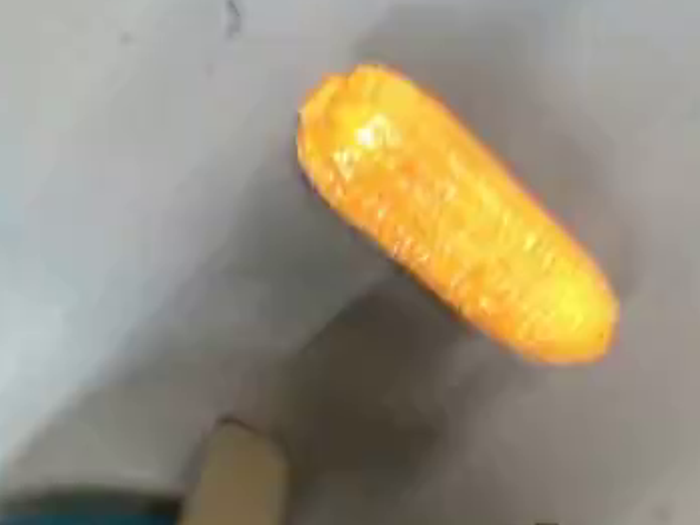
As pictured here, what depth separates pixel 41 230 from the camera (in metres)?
0.29

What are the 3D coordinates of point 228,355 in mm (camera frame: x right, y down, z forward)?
(-47, 36, 303)

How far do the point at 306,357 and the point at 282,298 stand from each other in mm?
26

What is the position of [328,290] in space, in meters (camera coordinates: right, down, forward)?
(-0.008, 0.011, 0.292)

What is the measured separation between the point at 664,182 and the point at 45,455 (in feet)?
0.88

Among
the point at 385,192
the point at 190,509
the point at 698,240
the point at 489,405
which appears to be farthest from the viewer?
the point at 489,405

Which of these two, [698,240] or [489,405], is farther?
[489,405]

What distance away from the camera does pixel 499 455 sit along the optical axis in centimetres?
31.5

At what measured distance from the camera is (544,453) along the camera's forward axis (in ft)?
1.03

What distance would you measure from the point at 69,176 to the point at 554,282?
0.17m

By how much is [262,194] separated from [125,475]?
139mm

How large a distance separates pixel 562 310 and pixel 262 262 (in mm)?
109

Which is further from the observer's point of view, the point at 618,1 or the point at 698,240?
the point at 698,240

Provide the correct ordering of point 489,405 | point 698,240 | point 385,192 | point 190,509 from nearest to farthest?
point 385,192, point 190,509, point 698,240, point 489,405

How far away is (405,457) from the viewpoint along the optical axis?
317 millimetres

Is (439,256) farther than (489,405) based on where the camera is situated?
No

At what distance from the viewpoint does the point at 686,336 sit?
29.3 centimetres

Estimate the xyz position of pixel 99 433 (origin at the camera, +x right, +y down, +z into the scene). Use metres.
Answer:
(-0.103, 0.071, 0.319)

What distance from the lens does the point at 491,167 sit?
0.791 feet

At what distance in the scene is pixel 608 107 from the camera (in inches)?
10.37

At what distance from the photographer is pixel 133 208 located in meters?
0.28

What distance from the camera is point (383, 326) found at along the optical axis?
0.972 feet
